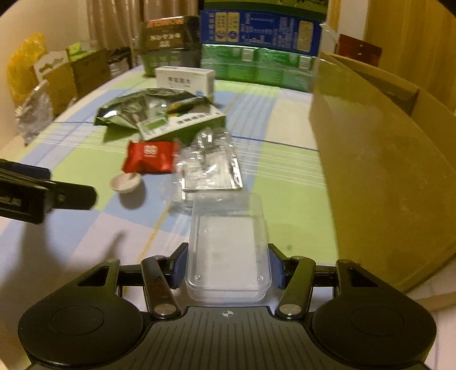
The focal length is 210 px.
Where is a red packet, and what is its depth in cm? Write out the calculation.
Position in the image: (151, 156)
Edge pixels: (150, 141), (150, 174)
Apparent span = 174 − 141 = 33 px
True span ≈ 3.7 cm
Distance = focal length × true span ÷ apparent span = 210 × 3.7 ÷ 33 = 23.5 cm
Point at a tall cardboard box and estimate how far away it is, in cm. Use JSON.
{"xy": [384, 171], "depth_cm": 10.4}
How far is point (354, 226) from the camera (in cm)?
14.3
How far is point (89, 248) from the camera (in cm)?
16.5
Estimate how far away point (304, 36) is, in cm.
33.4
